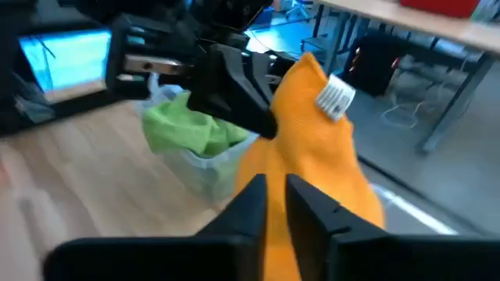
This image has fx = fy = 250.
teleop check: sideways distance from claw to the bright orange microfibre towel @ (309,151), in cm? Right 2.6 cm
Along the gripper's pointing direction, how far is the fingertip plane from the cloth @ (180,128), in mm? 315 mm
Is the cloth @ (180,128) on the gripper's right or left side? Left
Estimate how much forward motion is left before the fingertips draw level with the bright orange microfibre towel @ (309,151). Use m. 0.060 m
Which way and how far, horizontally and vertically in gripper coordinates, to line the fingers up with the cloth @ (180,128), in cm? Left 13.8 cm, then down 7.6 cm
